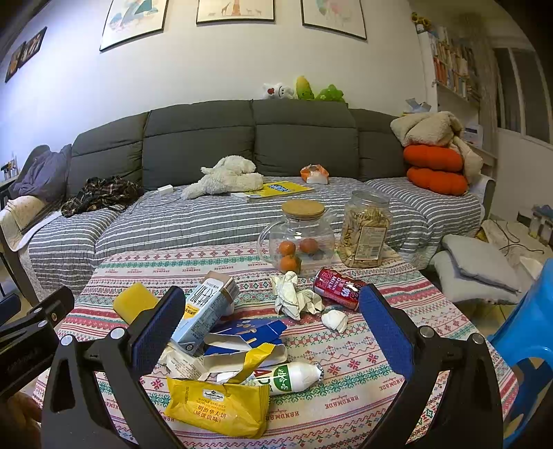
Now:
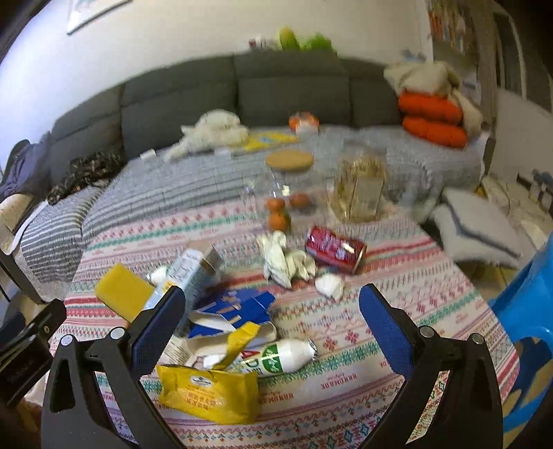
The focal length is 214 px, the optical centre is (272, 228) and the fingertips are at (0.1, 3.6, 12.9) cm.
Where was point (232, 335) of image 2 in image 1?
[248, 353]
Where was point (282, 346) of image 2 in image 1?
[292, 367]
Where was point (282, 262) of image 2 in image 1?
[293, 296]
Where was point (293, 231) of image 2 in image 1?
[302, 274]
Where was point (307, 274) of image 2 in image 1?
[314, 309]
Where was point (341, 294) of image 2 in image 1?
[345, 328]
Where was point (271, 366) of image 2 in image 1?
[282, 384]
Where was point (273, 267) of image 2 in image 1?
[284, 301]
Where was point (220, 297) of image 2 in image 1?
[235, 324]
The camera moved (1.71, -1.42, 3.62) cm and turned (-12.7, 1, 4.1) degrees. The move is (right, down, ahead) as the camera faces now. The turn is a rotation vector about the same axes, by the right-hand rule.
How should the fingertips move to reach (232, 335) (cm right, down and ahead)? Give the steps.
In image 1: (248, 353)
Lens distortion: too large to triangulate
Depth ≈ 17.1 cm
Right of the camera ≈ -3.5 cm
Down from the camera ≈ 9.5 cm
Offset = (right, down, depth) − fingertips = (-3.5, 9.5, 17.1) − (0.1, 3.6, 12.9) = (-3.6, 5.9, 4.2) cm
Between the fingers? no
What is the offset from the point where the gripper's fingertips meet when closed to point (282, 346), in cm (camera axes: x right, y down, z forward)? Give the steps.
In image 1: (292, 367)
Lens distortion: too large to triangulate
Depth ≈ 18.5 cm
Right of the camera ≈ 1.0 cm
Down from the camera ≈ 11.5 cm
Offset = (right, down, depth) − fingertips = (1.0, 11.5, 18.5) − (0.1, 3.6, 12.9) = (0.9, 7.9, 5.6) cm
Between the fingers? no
